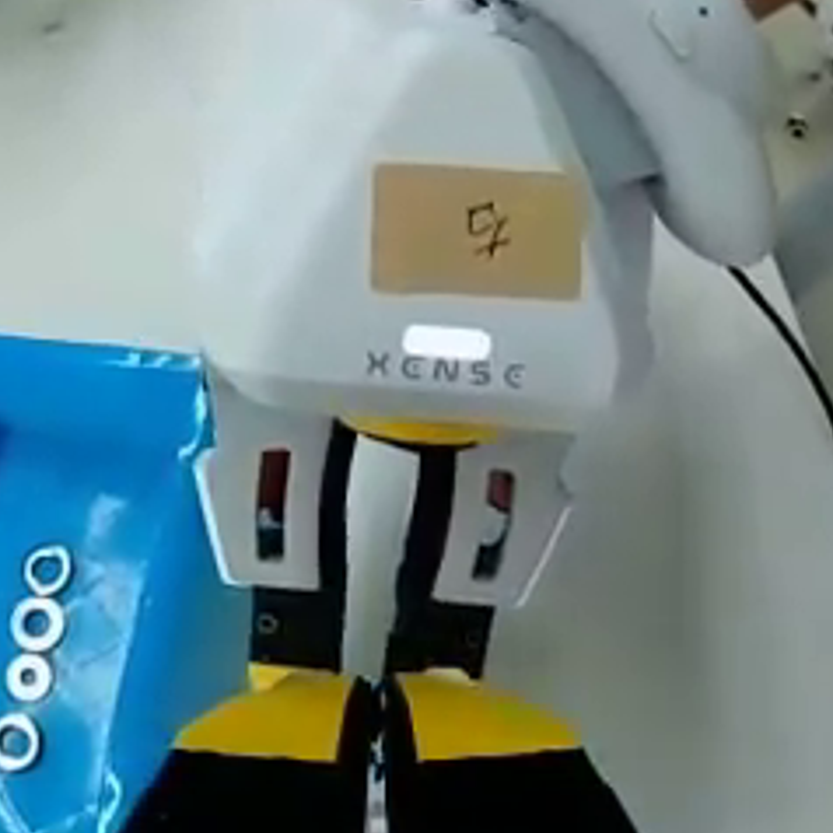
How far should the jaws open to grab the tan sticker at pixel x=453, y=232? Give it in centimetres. 1.5cm
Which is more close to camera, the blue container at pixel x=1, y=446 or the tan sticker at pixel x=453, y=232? the tan sticker
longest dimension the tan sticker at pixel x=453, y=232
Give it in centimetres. 2.6cm
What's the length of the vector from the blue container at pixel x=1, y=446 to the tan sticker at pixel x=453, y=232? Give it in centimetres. 23.8cm
